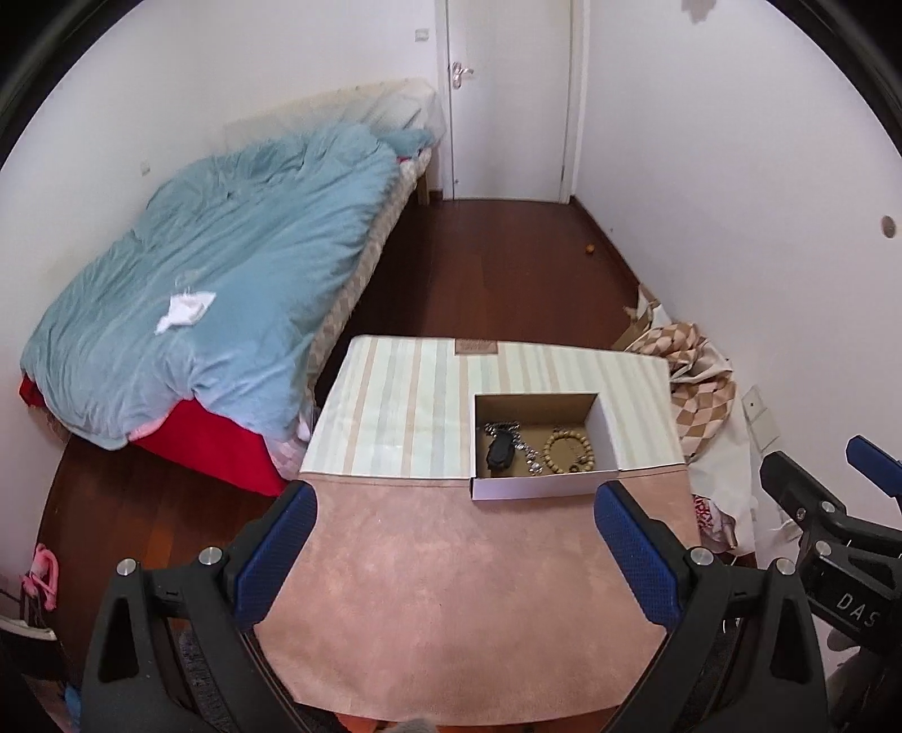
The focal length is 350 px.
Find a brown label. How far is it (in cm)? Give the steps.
Position in the image: (465, 347)
Endpoints: (455, 347), (498, 347)
Size in the image = 498 - 455 = 43 px
Actual size ≈ 7.6 cm
Distance from the camera = focal length * actual size / size in the image = 350 * 7.6 / 43 = 61.9 cm
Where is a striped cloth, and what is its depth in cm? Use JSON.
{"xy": [396, 413], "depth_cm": 51.8}
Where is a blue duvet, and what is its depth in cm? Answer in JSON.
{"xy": [268, 225], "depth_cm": 74.1}
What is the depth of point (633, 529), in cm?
8.1
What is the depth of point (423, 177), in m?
2.05
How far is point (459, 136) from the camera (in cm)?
190.8
